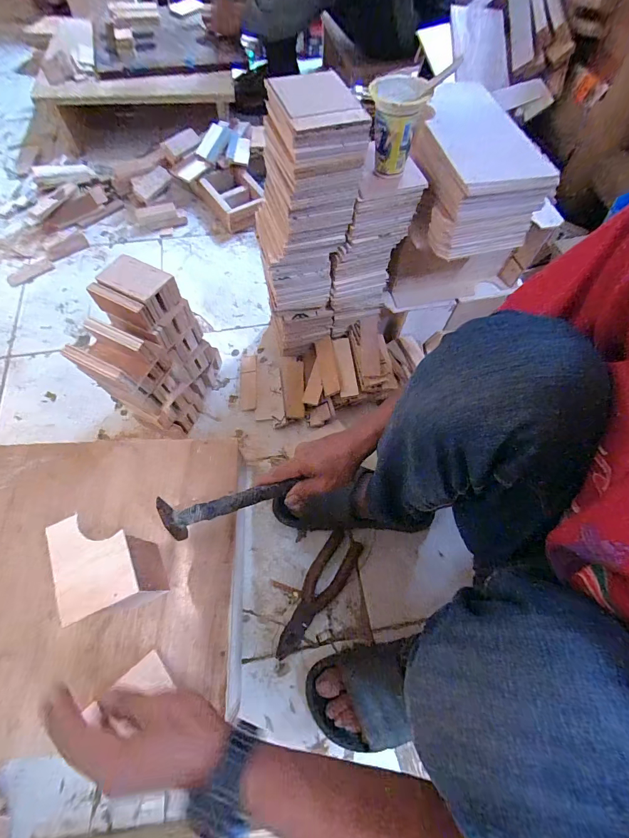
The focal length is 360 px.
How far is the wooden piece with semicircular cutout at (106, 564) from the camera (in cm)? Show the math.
Edge pixels: (52, 583), (159, 549)
Physical size ≈ 12.6 cm
Apparent size = √((159 − 52)² + (583 − 549)²) = 112 px
Depth = focal length × physical size / apparent size = 360 × 12.6 / 112 = 40.5 cm
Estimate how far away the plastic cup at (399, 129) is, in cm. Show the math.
Edge pixels: (393, 74), (398, 175)
Physical size ≈ 12.9 cm
Apparent size = √((398 − 393)² + (175 − 74)²) = 101 px
Depth = focal length × physical size / apparent size = 360 × 12.9 / 101 = 46.0 cm
